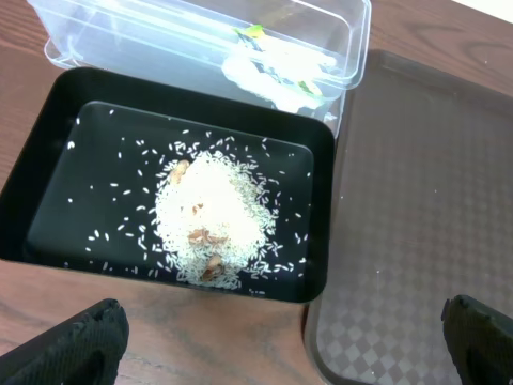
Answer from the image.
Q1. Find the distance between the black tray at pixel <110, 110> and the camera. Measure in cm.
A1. 35.7 centimetres

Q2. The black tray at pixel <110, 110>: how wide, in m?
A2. 0.184 metres

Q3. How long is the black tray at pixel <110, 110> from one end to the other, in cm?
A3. 27.1 centimetres

